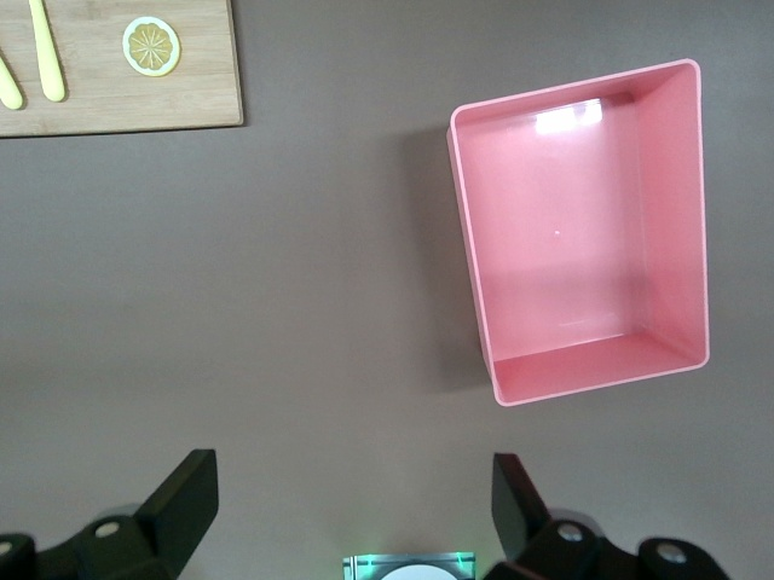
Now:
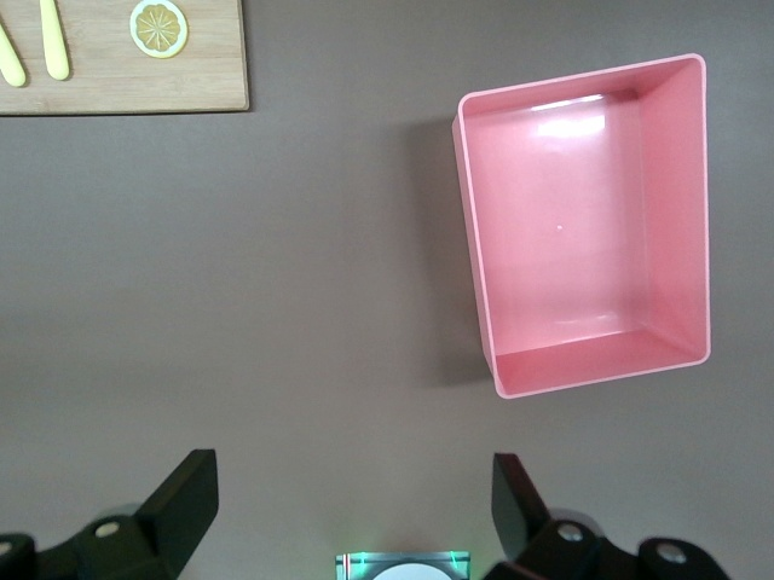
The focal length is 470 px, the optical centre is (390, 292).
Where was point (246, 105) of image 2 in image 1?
[240, 120]
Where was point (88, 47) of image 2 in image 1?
[83, 68]
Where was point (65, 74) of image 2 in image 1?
[61, 95]
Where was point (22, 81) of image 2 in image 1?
[19, 104]
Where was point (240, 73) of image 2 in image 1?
[233, 88]
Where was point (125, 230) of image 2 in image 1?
[125, 246]
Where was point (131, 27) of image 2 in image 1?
[124, 46]
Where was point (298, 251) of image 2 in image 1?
[296, 263]
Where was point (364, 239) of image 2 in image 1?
[362, 250]
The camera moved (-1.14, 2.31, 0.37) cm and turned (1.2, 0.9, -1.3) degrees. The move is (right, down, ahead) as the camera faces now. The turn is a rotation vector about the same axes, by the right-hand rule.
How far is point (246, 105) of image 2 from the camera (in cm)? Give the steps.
Same point in image 1: (240, 120)
Lens distortion: small
Without the rotation = (240, 120) rotated by (-1.2, -0.9, 1.3) degrees = (237, 127)
Disparity in y = 127 - 105 = 22 px
Pixels from centre = 127 - 292 = -165 px
Depth = (focal length × move down - pixels from centre × move ahead) / disparity = (470 × 2.31 - (-165) × 0.37) / 22 = (1085.7 - (-61.05)) / 22 = 1146.75 / 22 = 52.1 cm
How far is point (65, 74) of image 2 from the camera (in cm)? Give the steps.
Same point in image 1: (61, 95)
Lens distortion: small
Without the rotation = (61, 95) rotated by (-1.2, -0.9, 1.3) degrees = (57, 97)
Disparity in y = 97 - 74 = 23 px
Pixels from centre = 97 - 292 = -195 px
Depth = (focal length × move down - pixels from centre × move ahead) / disparity = (470 × 2.31 - (-195) × 0.37) / 23 = (1085.7 - (-72.15)) / 23 = 1157.85 / 23 = 50.3 cm
